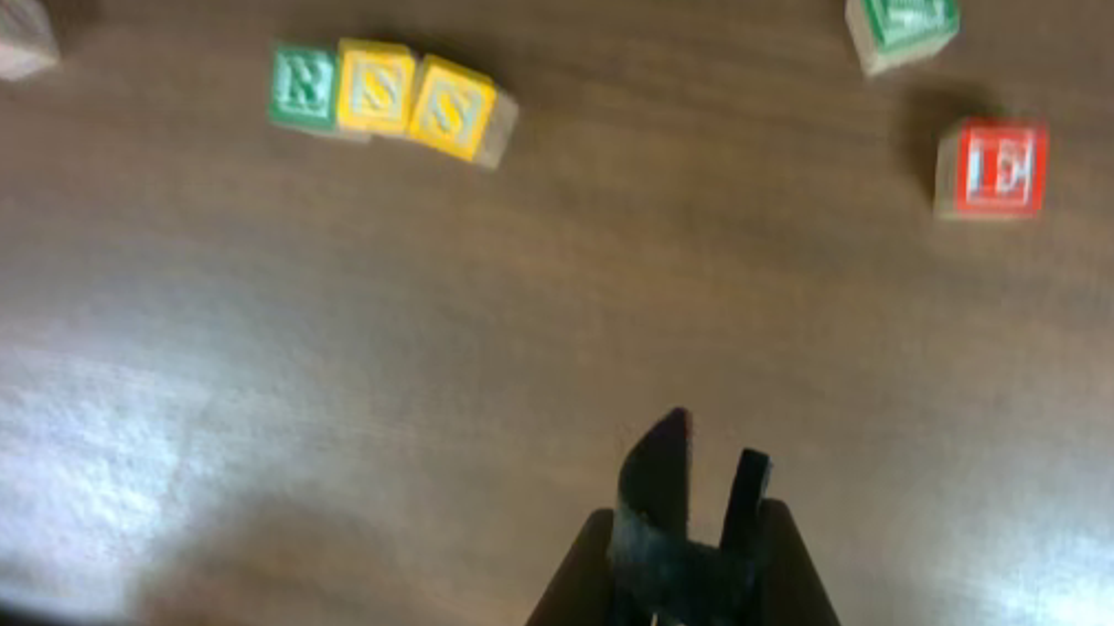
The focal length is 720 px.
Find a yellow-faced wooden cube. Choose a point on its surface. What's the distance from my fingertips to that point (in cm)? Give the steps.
Where the fingertips would meet: at (640, 549), depth: about 9.5 cm
Yellow-faced wooden cube: at (376, 65), depth: about 29.0 cm
Ahead = object depth - fingertip depth = 29.0 - 9.5 = 19.5 cm
Right of the fingertips: about -10.8 cm
Down from the fingertips: about -12.5 cm
Distance = sqrt(ahead^2 + right^2 + down^2) = sqrt(19.5^2 + (-10.8)^2 + (-12.5)^2) = 25.6 cm
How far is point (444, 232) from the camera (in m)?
0.323
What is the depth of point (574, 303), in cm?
31.6
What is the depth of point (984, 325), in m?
0.293
